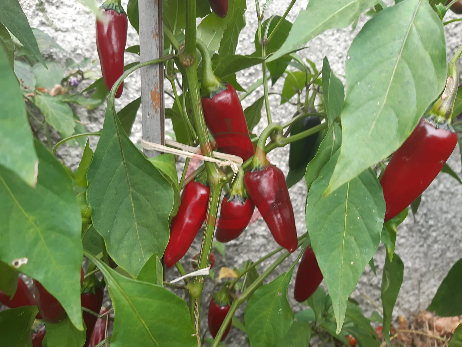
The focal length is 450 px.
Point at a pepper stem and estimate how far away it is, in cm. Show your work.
Location: (208, 74)
Edge pixels: (198, 39), (213, 96)
Span in the image = √((213 - 198)² + (96 - 39)²) = 59 px
Actual span ≈ 4.1 cm
Distance from the camera = focal length × actual span / span in the image = 450 × 4.1 / 59 = 31.3 cm
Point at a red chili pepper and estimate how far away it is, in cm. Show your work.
Location: (416, 164)
Edge pixels: (385, 221), (443, 125)
Span in the image = √((443 - 385)² + (221 - 125)²) = 112 px
Actual span ≈ 6.5 cm
Distance from the camera = focal length × actual span / span in the image = 450 × 6.5 / 112 = 26.1 cm
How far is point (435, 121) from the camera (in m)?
0.26
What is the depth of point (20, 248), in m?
0.20
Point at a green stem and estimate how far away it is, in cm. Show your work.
Location: (74, 137)
Edge pixels: (53, 147), (100, 131)
Span in the image = √((100 - 53)² + (147 - 131)²) = 50 px
Actual span ≈ 3.5 cm
Distance from the camera = focal length × actual span / span in the image = 450 × 3.5 / 50 = 31.5 cm
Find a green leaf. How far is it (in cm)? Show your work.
Location: (344, 231)
Edge pixels: (338, 150), (338, 332)
Span in the image = 332 - 150 = 182 px
Actual span ≈ 10.1 cm
Distance from the camera = focal length × actual span / span in the image = 450 × 10.1 / 182 = 25.0 cm
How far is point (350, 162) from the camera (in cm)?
18.4
